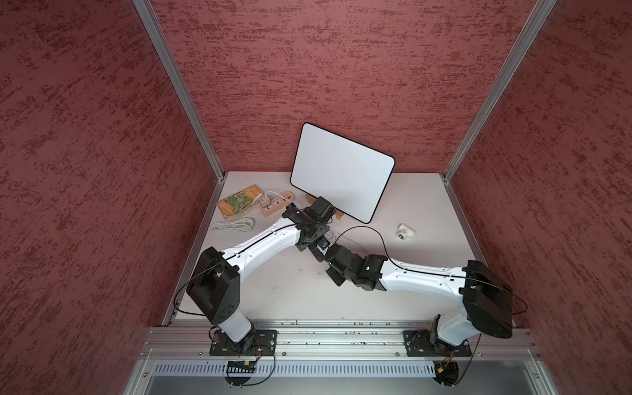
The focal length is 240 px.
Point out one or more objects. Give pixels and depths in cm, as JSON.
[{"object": "green orange patterned book", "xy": [246, 203], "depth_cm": 107.6}]
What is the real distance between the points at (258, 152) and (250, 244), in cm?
76.3
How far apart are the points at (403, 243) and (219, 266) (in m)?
0.735
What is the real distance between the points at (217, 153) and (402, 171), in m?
0.951
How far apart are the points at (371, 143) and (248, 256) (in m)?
0.837
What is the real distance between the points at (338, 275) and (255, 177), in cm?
70.8
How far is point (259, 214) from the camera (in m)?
1.053
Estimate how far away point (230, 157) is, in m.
1.196
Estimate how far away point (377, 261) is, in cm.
59.9
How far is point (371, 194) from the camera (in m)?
0.919
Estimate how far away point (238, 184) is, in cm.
117.7
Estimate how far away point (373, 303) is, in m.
0.821
